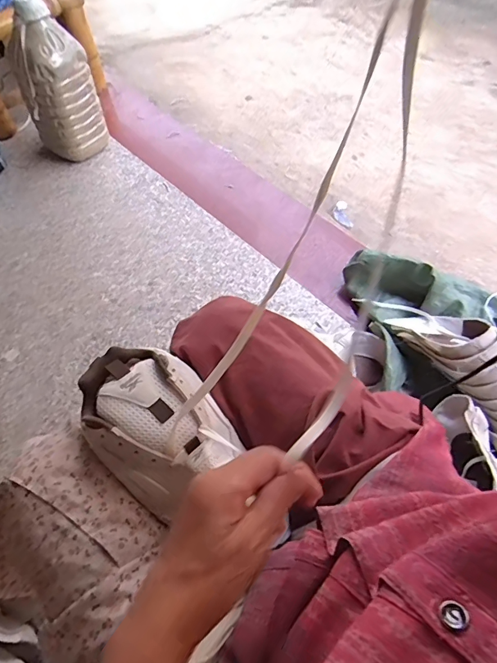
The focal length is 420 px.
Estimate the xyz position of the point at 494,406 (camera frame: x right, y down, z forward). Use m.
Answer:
(0.445, 0.136, 0.774)

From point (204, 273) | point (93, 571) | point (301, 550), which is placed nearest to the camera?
point (301, 550)

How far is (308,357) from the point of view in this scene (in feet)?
1.564

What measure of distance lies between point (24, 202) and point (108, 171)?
0.267 meters

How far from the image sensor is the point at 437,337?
2.970 feet

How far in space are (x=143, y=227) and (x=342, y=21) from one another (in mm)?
1870

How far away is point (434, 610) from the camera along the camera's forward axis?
0.665 ft

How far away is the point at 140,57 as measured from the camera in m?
1.786

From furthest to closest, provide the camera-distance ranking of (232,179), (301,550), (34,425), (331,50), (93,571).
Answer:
(331,50) → (232,179) → (34,425) → (93,571) → (301,550)

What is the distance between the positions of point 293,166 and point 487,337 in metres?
0.867

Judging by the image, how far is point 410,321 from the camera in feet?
3.154

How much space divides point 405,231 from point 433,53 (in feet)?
4.558

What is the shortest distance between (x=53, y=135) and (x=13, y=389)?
81.1 centimetres

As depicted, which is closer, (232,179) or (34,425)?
(34,425)

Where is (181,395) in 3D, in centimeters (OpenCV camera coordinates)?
(-6.2, 5.9, 39.3)

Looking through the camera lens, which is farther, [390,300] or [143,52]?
[143,52]

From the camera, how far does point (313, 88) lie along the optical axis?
179.2cm

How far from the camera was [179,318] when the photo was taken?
100.4 centimetres

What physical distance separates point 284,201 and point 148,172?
1.413 ft

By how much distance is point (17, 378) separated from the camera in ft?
3.032

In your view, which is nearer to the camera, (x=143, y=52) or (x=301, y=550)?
(x=301, y=550)

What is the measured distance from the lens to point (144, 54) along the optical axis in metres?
1.803

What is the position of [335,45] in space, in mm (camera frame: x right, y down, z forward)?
(421, -1388, 2061)
